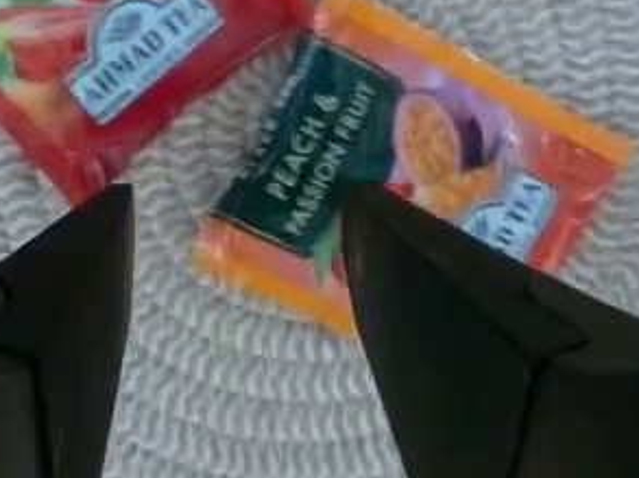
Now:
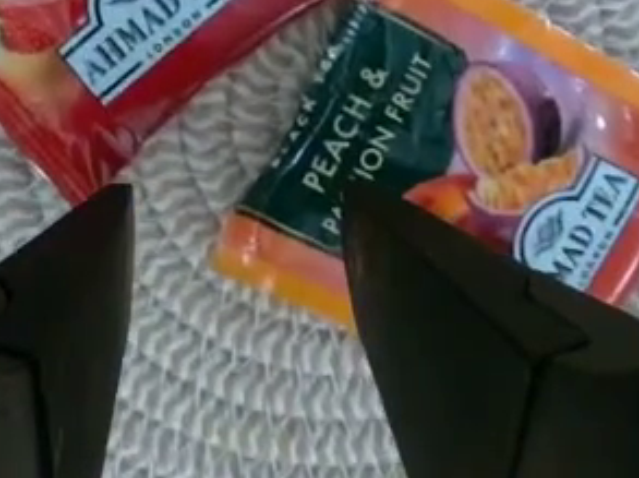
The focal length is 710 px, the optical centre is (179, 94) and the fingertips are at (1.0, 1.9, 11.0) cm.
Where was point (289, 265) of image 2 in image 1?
[258, 263]
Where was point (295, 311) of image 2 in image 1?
[264, 303]
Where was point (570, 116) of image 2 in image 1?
[491, 135]
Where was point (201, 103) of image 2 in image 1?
[181, 125]
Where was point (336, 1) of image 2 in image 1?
[294, 39]
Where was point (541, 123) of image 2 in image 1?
[467, 140]
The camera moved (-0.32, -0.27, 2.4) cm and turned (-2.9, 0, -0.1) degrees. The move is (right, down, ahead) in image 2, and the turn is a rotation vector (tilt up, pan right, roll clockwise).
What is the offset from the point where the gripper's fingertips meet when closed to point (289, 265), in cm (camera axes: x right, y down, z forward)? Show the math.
Same point in image 1: (258, 263)
Lens distortion: small
With the camera's turn undone = (258, 263) rotated by (2.9, 0, 0.1) degrees = (257, 226)
Disparity in y = 226 - 265 = -39 px
Pixels from centre = 226 - 94 = 132 px
Depth = (focal length * move down - pixels from centre * move ahead) / disparity = (710 * (-0.27) - 132 * 2.4) / (-39) = (-191.7 - 316.8) / (-39) = -508.5 / (-39) = 13.0 cm
Right of the camera = (x - centre x) * depth / focal length = (289 - 179) * 13.0 / 710 = 2.0 cm
Down from the camera = (y - centre y) * depth / focal length = (265 - 94) * 13.0 / 710 = 3.1 cm
From the fingertips = (right, down, depth) - fingertips = (2.0, 3.1, 13.0) - (1.0, 1.9, 11.0) = (1.0, 1.2, 2.0) cm
Between the fingers? no
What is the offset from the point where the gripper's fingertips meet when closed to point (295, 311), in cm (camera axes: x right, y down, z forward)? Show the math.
Same point in image 1: (264, 303)
Lens distortion: small
With the camera's turn undone = (264, 303) rotated by (2.9, 0, 0.1) degrees = (263, 265)
Disparity in y = 265 - 311 = -46 px
Pixels from centre = 265 - 94 = 171 px
Depth = (focal length * move down - pixels from centre * move ahead) / disparity = (710 * (-0.27) - 171 * 2.4) / (-46) = (-191.7 - 410.4) / (-46) = -602.1 / (-46) = 13.1 cm
Right of the camera = (x - centre x) * depth / focal length = (295 - 179) * 13.1 / 710 = 2.1 cm
Down from the camera = (y - centre y) * depth / focal length = (311 - 94) * 13.1 / 710 = 4.0 cm
From the fingertips = (right, down, depth) - fingertips = (2.1, 4.0, 13.1) - (1.0, 1.9, 11.0) = (1.1, 2.1, 2.1) cm
Between the fingers? no
